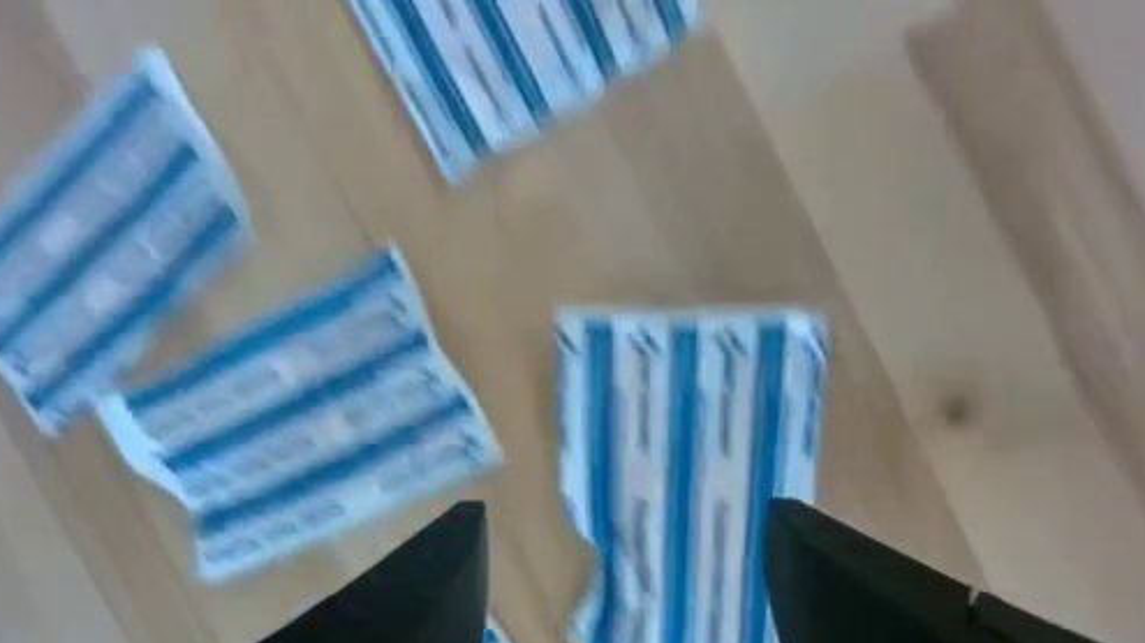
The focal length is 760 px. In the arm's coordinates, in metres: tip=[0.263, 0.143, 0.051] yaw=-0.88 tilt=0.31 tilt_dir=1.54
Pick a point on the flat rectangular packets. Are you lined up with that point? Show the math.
Flat rectangular packets: at (692, 500)
Going straight down, the gripper lands at: (684, 460)
Offset right in the image ~ 0.002 m
Offset up in the image ~ -0.010 m
Image right, in the arm's axes = (cos(yaw), sin(yaw)) = (cos(-0.88), sin(-0.88)) = (0.637, -0.771)
Image up, in the arm's axes = (-sin(yaw), cos(yaw)) = (0.771, 0.637)
Move = offset right * image right + offset up * image up = 0.002 * (0.637, -0.771) + (-0.010) * (0.771, 0.637) = (-0.006, -0.008) m
New position = tip + move = (0.263, 0.143) + (-0.006, -0.008) = (0.257, 0.135) m
Distance to move = sqrt((-0.006)**2 + (-0.008)**2) = 0.010 m
Lined up (within 0.02 m)? 0.010 < 0.02, so yes
